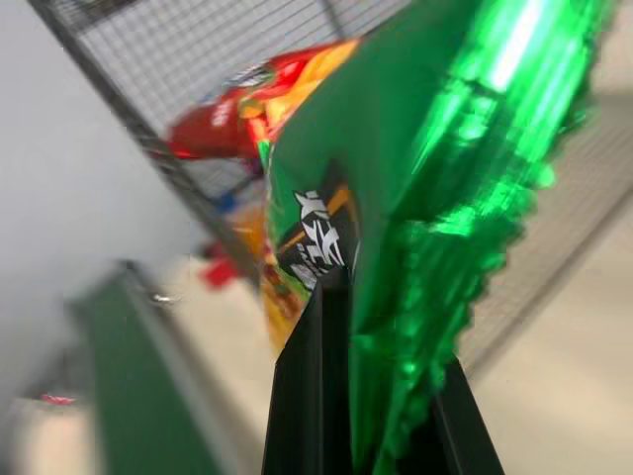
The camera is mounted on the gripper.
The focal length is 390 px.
What is the distance between the camera and the spot at 305,247?
=> 0.113 m
distance camera the spot at 321,351
=> 0.067 m
Is it the case that the spot at 471,403 is closer to the camera than the spot at 605,248? Return a boolean.
=> true
